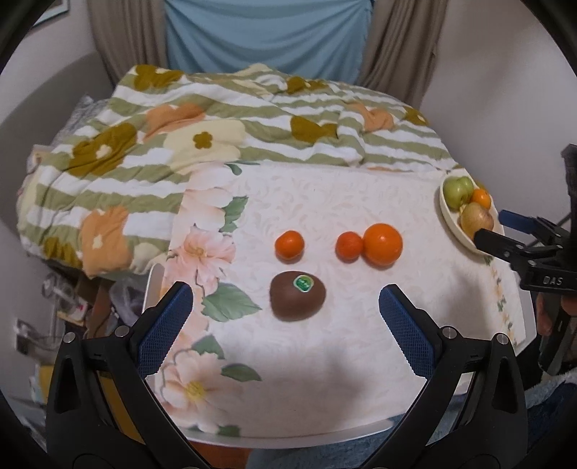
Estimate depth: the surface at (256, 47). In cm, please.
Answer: About 109.5 cm
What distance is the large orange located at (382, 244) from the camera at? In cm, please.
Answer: About 26.1 cm
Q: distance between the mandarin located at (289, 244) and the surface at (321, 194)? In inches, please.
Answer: About 4.9 in
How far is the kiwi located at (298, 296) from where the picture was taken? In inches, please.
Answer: About 8.5 in
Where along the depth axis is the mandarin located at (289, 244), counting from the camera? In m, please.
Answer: About 0.260 m
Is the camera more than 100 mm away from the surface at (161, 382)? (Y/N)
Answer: Y
